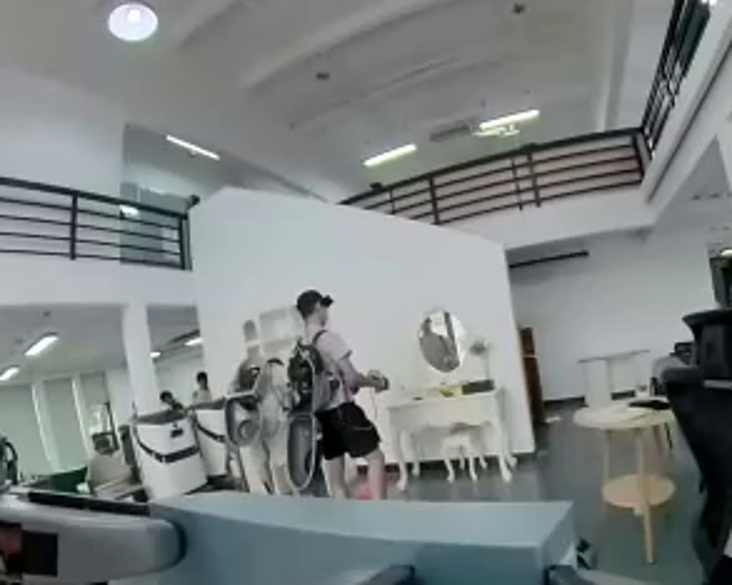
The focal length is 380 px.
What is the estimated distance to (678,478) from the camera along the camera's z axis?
171.7cm

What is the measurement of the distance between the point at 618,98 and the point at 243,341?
672.2 cm

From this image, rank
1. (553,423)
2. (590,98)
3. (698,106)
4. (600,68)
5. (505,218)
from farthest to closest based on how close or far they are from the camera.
(590,98), (600,68), (505,218), (553,423), (698,106)

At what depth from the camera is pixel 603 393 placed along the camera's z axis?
4414mm

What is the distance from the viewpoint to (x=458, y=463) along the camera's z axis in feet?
10.62

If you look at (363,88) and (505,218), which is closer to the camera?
(505,218)

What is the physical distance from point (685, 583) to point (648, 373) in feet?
14.39

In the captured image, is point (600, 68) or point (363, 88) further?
point (363, 88)

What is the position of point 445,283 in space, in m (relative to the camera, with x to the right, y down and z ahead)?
(0.710, -0.092, 3.425)

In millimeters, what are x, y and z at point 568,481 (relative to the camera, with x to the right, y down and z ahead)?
(1445, 1366, 2256)

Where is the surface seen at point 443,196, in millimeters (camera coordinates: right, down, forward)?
(1023, -1359, 5285)

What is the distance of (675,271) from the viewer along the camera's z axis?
4.28m

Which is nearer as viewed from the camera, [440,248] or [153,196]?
[440,248]

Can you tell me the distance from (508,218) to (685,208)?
2.24 m

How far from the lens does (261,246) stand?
4.50 metres

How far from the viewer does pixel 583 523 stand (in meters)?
1.60

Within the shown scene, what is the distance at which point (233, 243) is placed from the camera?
473.7 cm

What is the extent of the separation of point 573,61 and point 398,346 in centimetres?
608.8

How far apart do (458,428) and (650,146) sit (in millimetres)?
4221

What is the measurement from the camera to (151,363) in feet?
14.39

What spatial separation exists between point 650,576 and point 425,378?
8.324 feet

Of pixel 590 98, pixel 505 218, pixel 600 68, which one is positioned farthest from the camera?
pixel 590 98

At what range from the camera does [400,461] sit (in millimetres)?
3114
